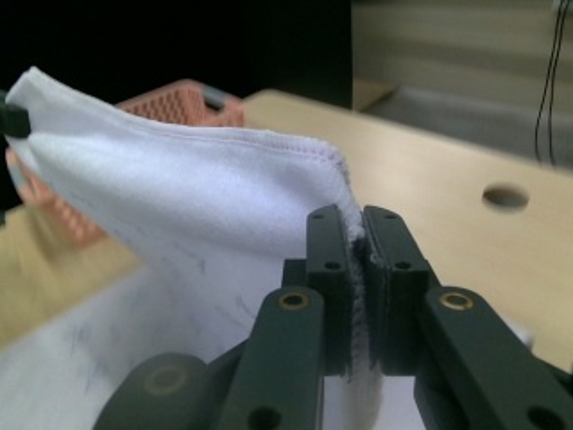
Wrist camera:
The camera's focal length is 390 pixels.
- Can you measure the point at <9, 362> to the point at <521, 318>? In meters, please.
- About 0.47 m.
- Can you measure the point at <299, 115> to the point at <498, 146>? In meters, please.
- About 1.23 m.
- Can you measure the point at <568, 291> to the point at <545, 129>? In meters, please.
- About 1.30 m.
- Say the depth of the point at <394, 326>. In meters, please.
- About 0.08 m.
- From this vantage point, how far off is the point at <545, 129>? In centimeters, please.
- About 135 cm.
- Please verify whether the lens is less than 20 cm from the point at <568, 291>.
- No.
